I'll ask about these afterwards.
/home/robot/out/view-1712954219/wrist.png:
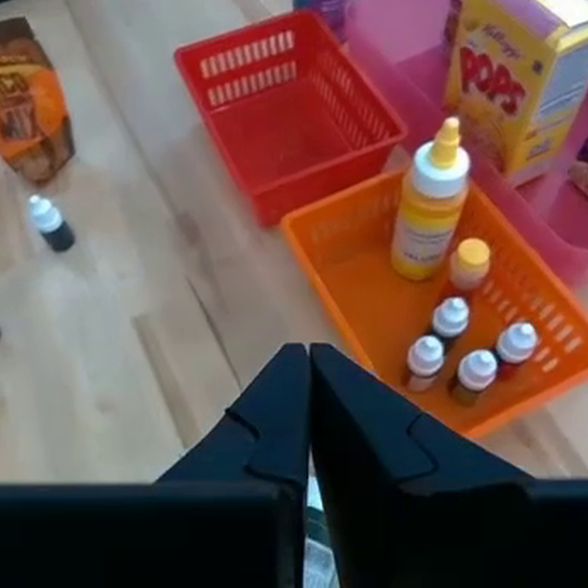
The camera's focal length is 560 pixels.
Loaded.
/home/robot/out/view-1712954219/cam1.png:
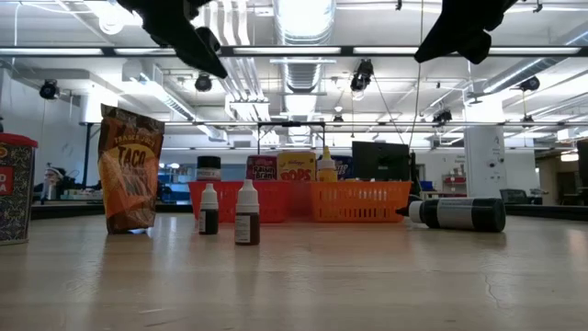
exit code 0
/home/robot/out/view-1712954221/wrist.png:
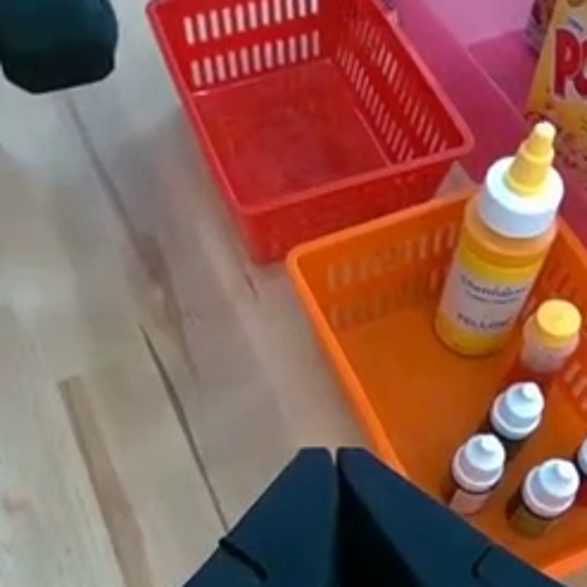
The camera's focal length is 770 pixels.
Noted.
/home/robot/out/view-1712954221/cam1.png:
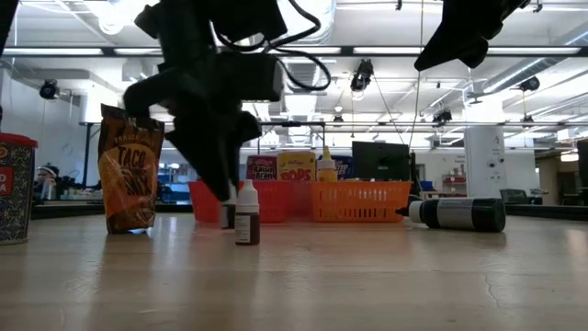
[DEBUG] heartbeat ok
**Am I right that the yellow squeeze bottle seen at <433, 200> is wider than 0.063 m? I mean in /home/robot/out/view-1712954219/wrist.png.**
No.

